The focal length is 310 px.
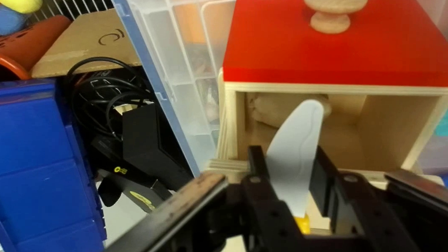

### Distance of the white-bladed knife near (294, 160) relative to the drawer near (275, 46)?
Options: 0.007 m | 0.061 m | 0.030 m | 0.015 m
0.061 m

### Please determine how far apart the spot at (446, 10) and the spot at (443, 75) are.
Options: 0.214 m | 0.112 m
0.112 m

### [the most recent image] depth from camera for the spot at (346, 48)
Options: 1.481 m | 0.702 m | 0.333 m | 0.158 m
0.158 m

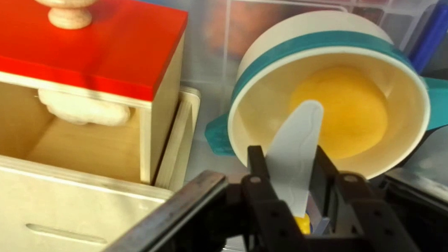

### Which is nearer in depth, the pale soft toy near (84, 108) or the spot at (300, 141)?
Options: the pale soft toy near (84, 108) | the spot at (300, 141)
the spot at (300, 141)

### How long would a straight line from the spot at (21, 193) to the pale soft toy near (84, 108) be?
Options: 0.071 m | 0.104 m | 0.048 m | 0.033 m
0.071 m

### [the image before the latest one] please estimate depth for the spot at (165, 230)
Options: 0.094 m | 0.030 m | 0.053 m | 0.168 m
0.094 m

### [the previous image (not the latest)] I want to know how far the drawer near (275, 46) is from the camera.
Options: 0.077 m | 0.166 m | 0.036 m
0.166 m

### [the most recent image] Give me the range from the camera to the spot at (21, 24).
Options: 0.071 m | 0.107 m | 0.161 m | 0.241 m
0.161 m

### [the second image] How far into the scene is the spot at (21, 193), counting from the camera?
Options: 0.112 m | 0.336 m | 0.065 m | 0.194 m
0.194 m

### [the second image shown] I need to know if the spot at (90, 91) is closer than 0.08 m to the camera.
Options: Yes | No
No

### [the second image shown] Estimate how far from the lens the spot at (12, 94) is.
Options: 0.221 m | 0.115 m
0.221 m

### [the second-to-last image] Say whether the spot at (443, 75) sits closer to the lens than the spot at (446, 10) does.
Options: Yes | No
Yes

